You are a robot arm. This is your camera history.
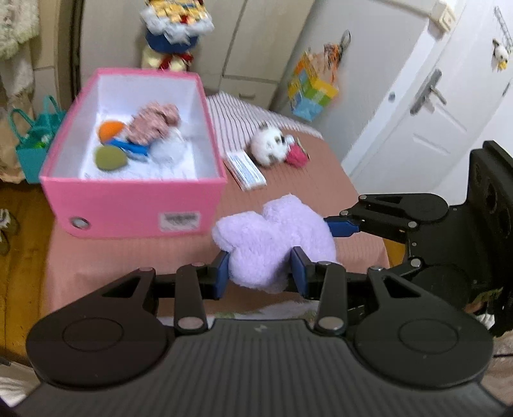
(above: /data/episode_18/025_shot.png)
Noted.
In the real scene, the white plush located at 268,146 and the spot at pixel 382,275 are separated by 35.7 cm, point to point.
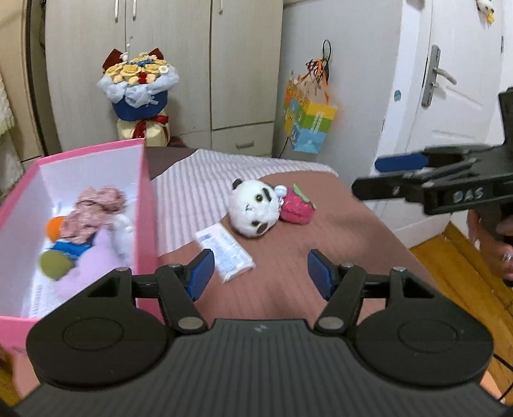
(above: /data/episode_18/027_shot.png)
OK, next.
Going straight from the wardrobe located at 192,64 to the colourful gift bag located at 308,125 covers 53.5 cm.
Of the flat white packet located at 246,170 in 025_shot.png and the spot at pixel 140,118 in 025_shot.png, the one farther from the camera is the flat white packet located at 246,170 in 025_shot.png.
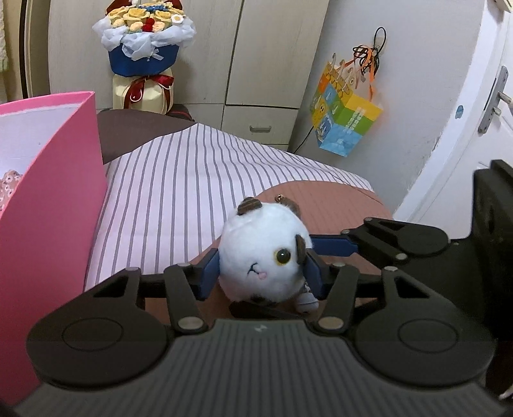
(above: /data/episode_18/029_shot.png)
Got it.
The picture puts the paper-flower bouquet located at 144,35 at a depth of 39.7 cm.
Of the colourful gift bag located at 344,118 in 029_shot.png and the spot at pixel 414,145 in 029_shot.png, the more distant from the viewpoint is the colourful gift bag located at 344,118 in 029_shot.png.
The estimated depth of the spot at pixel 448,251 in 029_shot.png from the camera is 12.4 cm.
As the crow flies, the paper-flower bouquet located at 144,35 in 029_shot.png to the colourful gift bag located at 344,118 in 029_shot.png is 54.4 cm.
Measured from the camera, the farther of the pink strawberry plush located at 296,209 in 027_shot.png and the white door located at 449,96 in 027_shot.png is the white door.
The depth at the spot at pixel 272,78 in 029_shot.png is 86.1 cm.
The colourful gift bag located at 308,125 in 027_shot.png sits 77.3 cm from the camera.
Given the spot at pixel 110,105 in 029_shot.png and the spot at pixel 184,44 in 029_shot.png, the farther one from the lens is the spot at pixel 110,105 in 029_shot.png.
